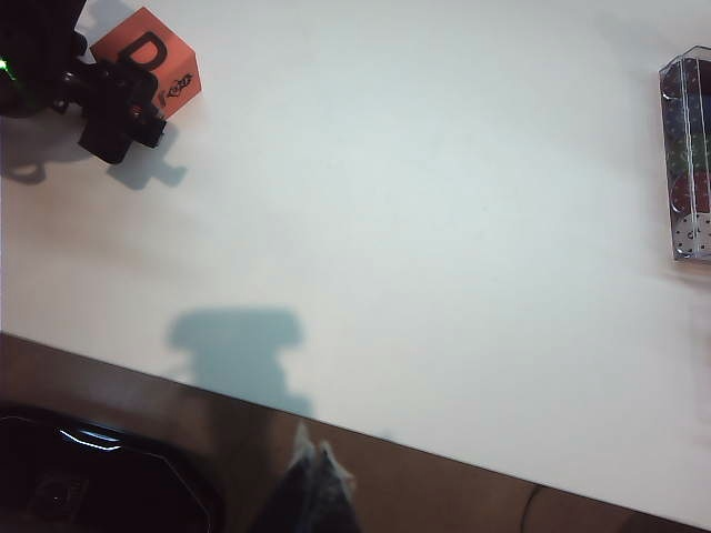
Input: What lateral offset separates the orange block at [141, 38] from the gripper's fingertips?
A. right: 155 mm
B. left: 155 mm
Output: B
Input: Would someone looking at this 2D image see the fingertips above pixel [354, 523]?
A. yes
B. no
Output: A
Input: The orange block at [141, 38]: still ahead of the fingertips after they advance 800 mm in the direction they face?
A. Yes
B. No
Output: B
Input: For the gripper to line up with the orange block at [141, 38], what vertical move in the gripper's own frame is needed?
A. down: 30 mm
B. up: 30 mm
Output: B
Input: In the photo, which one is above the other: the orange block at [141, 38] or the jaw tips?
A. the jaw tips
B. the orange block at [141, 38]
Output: B
